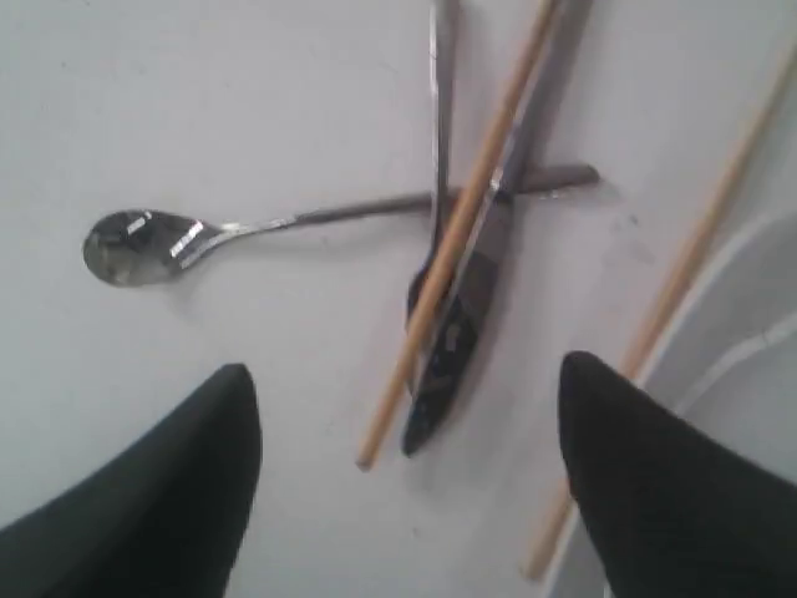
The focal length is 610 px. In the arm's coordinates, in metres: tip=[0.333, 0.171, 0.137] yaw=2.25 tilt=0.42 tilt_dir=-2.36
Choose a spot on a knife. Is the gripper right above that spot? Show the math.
Knife: at (451, 340)
Where the gripper would land: (403, 372)
Offset right in the image ≈ 0.019 m
Offset up in the image ≈ 0.013 m
Image right, in the arm's axes = (cos(yaw), sin(yaw)) = (cos(2.25), sin(2.25)) = (-0.628, 0.778)
Image up, in the arm's axes = (-sin(yaw), cos(yaw)) = (-0.778, -0.628)
Move = offset right × image right + offset up × image up = 0.019 × (-0.628, 0.778) + 0.013 × (-0.778, -0.628) = (-0.022, 0.007) m
Target = tip + move = (0.333, 0.171) + (-0.022, 0.007) = (0.311, 0.178) m
Distance to move = √((-0.022)² + 0.007²) = 0.023 m
Lined up (within 0.02 m)? 0.023 ≥ 0.02, so no
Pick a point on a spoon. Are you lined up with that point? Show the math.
Spoon: at (143, 243)
Where the gripper would land: (403, 372)
Offset right in the image ≈ -0.111 m
Offset up in the image ≈ 0.051 m
Image right, in the arm's axes = (cos(yaw), sin(yaw)) = (cos(2.25), sin(2.25)) = (-0.628, 0.778)
Image up, in the arm's axes = (-sin(yaw), cos(yaw)) = (-0.778, -0.628)
Move = offset right × image right + offset up × image up = -0.111 × (-0.628, 0.778) + 0.051 × (-0.778, -0.628) = (0.030, -0.118) m
Target = tip + move = (0.333, 0.171) + (0.030, -0.118) = (0.363, 0.053) m
Distance to move = √(0.030² + (-0.118)²) = 0.122 m
Lined up (within 0.02 m)? 0.122 ≥ 0.02, so no
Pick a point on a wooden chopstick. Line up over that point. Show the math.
Wooden chopstick: at (455, 238)
Where the gripper would land: (403, 372)
Offset right in the image ≈ 0.020 m
Offset up in the image ≈ 0.055 m
Image right, in the arm's axes = (cos(yaw), sin(yaw)) = (cos(2.25), sin(2.25)) = (-0.628, 0.778)
Image up, in the arm's axes = (-sin(yaw), cos(yaw)) = (-0.778, -0.628)
Move = offset right × image right + offset up × image up = 0.020 × (-0.628, 0.778) + 0.055 × (-0.778, -0.628) = (-0.055, -0.019) m
Target = tip + move = (0.333, 0.171) + (-0.055, -0.019) = (0.278, 0.152) m
Distance to move = √((-0.055)² + (-0.019)²) = 0.058 m
Lined up to begin with (within 0.02 m)? 0.058 ≥ 0.02, so no
